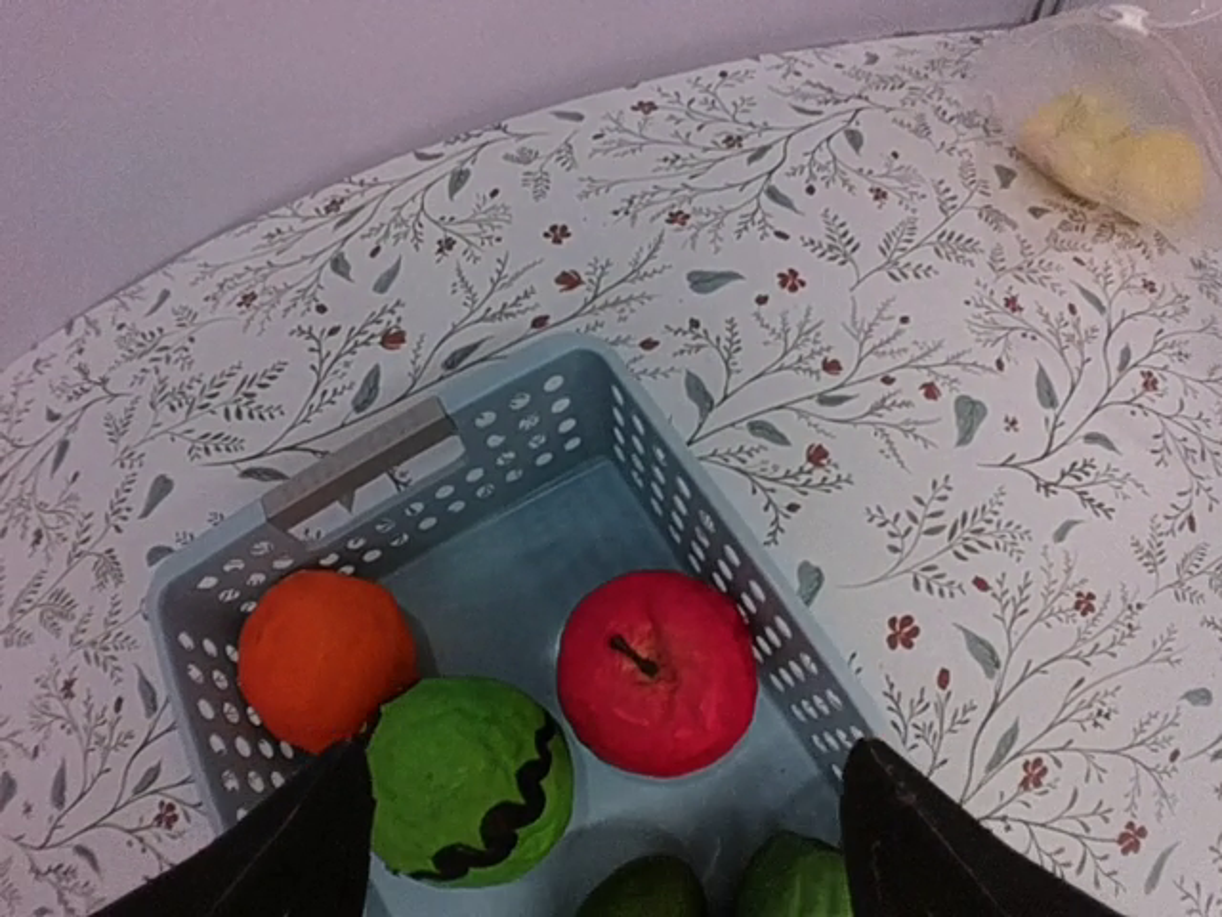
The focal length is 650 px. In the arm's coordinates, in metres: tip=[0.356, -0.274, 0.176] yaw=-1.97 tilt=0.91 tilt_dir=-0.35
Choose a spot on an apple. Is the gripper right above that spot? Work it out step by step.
Apple: at (655, 667)
Going straight down, the gripper lands at: (629, 766)
Error right in the picture ≈ 0.009 m
Error up in the picture ≈ 0.033 m
Picture right, in the arm's axes = (cos(yaw), sin(yaw)) = (cos(-1.97), sin(-1.97)) = (-0.389, -0.921)
Picture up, in the arm's axes = (-sin(yaw), cos(yaw)) = (0.921, -0.389)
Move = error right · picture right + error up · picture up = 0.009 · (-0.389, -0.921) + 0.033 · (0.921, -0.389) = (0.027, -0.021) m
New position = tip + move = (0.356, -0.274) + (0.027, -0.021) = (0.383, -0.295) m
Distance to move = √(0.027² + (-0.021)²) = 0.034 m
Lined up (within 0.02 m)? 0.034 ≥ 0.02, so no
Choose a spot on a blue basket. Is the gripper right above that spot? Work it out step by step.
Blue basket: at (566, 486)
Going straight down, the gripper lands at: (629, 766)
Error right in the picture ≈ -0.030 m
Error up in the picture ≈ 0.126 m
Picture right, in the arm's axes = (cos(yaw), sin(yaw)) = (cos(-1.97), sin(-1.97)) = (-0.389, -0.921)
Picture up, in the arm's axes = (-sin(yaw), cos(yaw)) = (0.921, -0.389)
Move = error right · picture right + error up · picture up = -0.030 · (-0.389, -0.921) + 0.126 · (0.921, -0.389) = (0.128, -0.021) m
New position = tip + move = (0.356, -0.274) + (0.128, -0.021) = (0.484, -0.295) m
Distance to move = √(0.128² + (-0.021)²) = 0.130 m
Lined up (within 0.02 m)? 0.130 ≥ 0.02, so no
